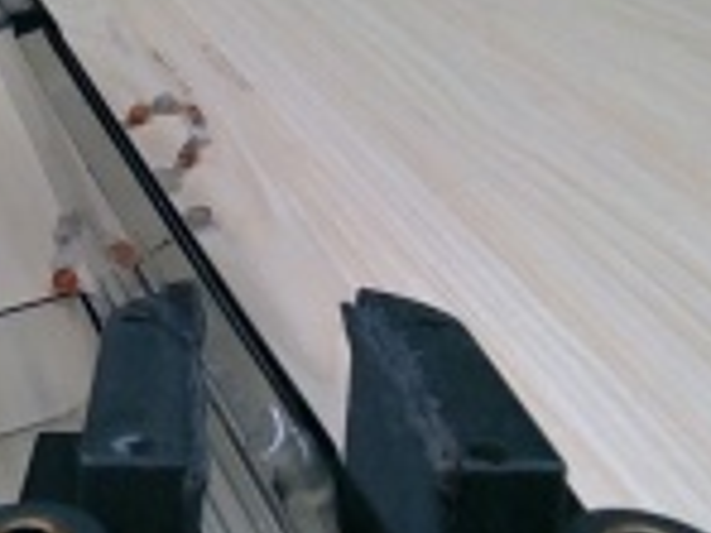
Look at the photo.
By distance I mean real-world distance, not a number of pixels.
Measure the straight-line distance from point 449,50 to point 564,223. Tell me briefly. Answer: Point 449,50 and point 564,223 sit about 13.8 centimeters from each other.
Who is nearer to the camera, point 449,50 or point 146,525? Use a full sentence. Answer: The nearer to the camera, of point 449,50 and point 146,525, is point 146,525.
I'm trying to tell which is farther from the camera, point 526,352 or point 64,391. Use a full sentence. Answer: Of point 526,352 and point 64,391, the one with the larger depth is point 526,352.
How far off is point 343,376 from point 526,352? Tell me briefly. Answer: Point 526,352 and point 343,376 sit about 5.8 centimeters from each other.
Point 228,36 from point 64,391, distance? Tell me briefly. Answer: Point 228,36 and point 64,391 are 26.0 centimeters apart.
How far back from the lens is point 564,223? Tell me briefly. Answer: Point 564,223 is at a depth of 39.5 centimeters.
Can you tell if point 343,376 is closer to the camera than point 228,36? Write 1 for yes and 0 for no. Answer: 1
